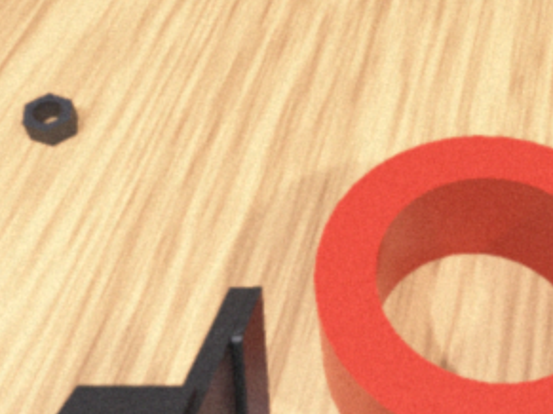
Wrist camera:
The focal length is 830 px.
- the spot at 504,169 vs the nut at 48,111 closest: The spot at 504,169
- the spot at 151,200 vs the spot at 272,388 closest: The spot at 272,388
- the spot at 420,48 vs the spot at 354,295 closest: The spot at 354,295
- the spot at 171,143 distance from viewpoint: 362 mm
